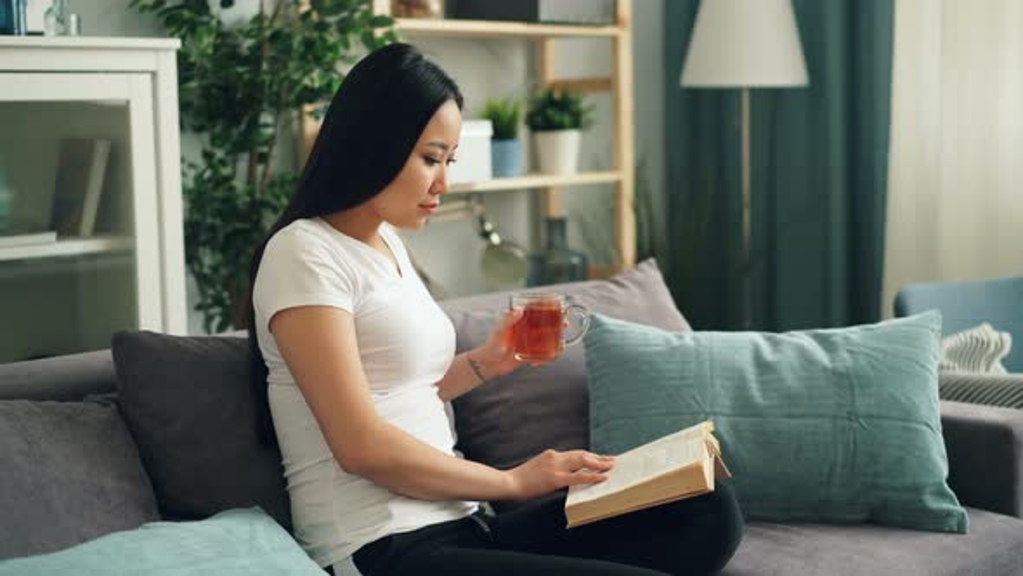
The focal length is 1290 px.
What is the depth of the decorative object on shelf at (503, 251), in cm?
366.0
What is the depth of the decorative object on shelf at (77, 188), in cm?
247.1
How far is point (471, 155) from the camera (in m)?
3.387
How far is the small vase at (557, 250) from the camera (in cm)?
366.0
